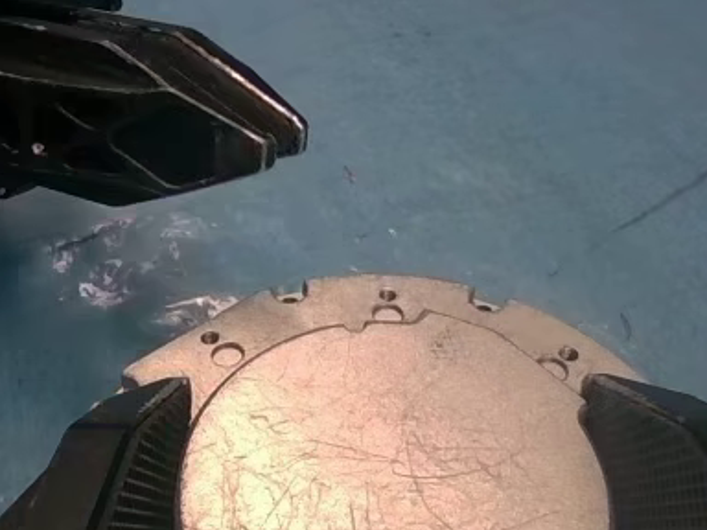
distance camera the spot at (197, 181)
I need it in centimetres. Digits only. 12.0
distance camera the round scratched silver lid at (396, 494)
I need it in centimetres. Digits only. 9.1
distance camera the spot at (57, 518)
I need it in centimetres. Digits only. 6.7
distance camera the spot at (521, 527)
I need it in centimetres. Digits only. 8.8
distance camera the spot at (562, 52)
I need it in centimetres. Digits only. 26.1
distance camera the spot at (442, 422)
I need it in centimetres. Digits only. 9.9
